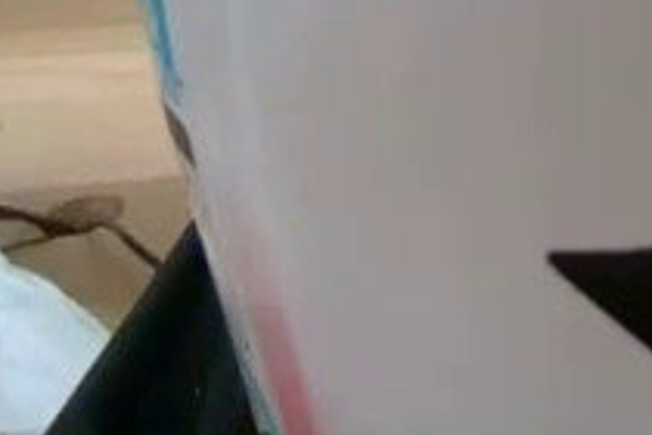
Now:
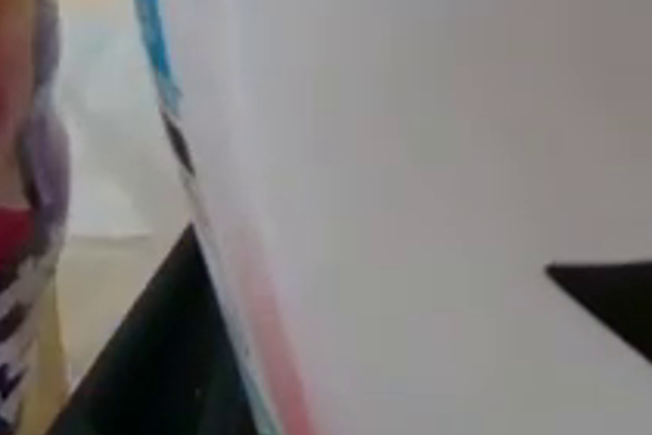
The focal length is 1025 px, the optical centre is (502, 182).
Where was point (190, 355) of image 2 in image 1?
on the gripper
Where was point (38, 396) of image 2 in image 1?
out of view
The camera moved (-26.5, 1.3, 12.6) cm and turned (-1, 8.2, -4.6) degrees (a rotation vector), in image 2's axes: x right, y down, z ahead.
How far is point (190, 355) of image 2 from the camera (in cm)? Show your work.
Match in image 1: it moves with the camera, so can't triangulate
Estimated depth ~ 9.1 cm
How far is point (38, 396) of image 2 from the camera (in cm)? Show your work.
Match in image 1: out of view, so can't triangulate
Estimated depth ~ 11.8 cm
